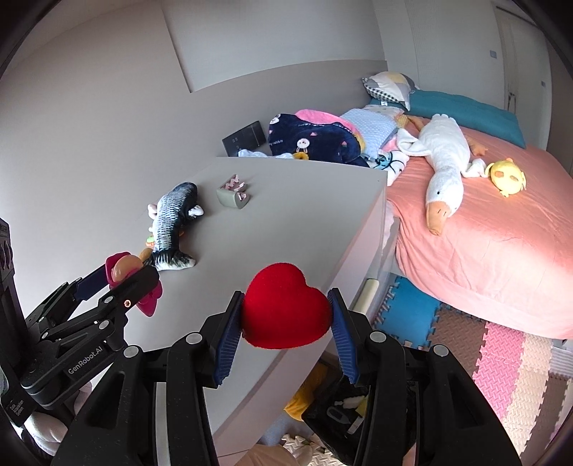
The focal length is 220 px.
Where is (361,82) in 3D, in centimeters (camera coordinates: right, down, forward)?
(56.8, -121.2, 128.6)

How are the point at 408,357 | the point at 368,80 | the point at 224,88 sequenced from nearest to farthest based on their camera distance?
the point at 408,357 < the point at 224,88 < the point at 368,80

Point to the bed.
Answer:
[501,251]

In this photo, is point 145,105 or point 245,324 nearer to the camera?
point 245,324

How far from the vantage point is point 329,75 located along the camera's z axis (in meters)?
0.945

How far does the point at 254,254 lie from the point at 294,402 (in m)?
0.691

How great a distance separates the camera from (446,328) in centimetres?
73.0

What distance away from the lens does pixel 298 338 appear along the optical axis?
96 mm

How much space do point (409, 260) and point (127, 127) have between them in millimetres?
1001

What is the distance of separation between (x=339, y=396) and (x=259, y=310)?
2.605 feet

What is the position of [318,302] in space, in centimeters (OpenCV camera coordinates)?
(1.5, 3.0, 10.3)

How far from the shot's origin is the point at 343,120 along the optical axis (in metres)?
0.618

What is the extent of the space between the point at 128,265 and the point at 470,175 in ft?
3.644

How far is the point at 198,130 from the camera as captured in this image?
0.532 meters

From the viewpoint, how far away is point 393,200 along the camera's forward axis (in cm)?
70.0

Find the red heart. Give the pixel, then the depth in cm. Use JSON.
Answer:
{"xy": [285, 307], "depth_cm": 10.1}

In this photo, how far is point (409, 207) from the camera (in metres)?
0.666

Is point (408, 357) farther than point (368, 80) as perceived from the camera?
No

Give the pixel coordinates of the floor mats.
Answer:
(501, 358)

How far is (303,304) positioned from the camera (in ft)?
0.334
